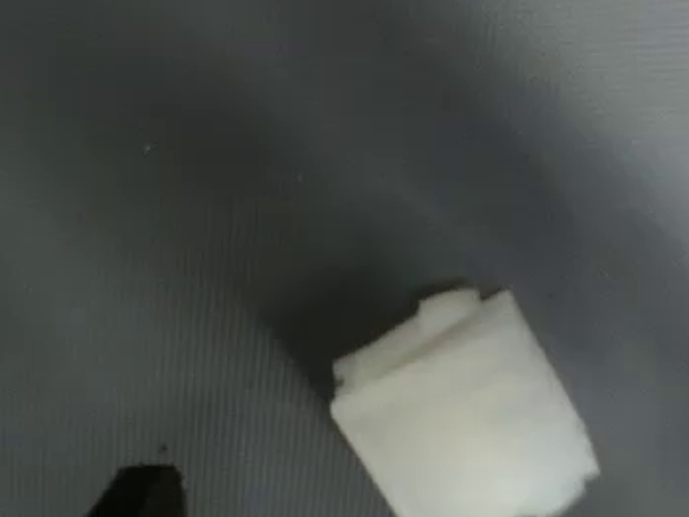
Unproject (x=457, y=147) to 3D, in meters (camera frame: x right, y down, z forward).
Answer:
(0.013, -0.013, 0.135)

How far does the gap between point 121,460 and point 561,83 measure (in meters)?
0.07

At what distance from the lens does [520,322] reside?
13.8 cm

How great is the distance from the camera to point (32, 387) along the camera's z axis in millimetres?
149

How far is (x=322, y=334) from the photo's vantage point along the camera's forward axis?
0.474ft

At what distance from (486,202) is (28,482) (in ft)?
0.22

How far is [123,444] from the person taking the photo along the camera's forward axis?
0.15 meters

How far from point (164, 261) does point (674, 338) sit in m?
0.06

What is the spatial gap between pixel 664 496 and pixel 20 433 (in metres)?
0.08

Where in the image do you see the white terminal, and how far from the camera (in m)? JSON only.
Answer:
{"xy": [462, 423], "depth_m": 0.140}

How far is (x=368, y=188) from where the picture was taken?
0.14 metres

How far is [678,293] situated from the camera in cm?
14.0

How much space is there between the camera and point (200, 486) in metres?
0.15

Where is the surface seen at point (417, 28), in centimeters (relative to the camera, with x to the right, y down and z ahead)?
(0.8, -2.5, 13.0)

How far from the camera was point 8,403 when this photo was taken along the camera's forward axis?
15.0cm
